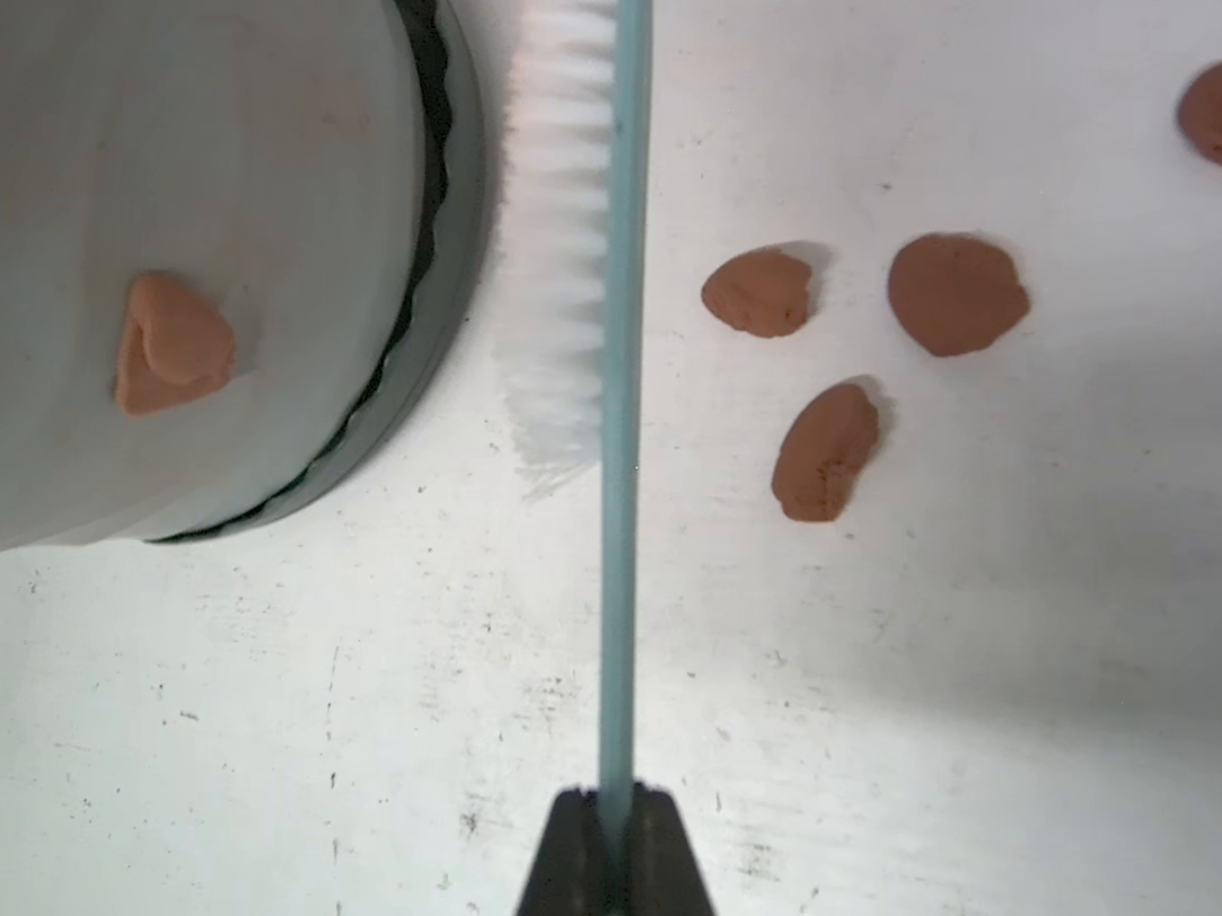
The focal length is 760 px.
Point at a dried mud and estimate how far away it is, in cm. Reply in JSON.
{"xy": [170, 349], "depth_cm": 16.7}
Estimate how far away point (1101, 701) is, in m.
0.154
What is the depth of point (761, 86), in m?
0.202
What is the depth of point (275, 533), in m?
0.256
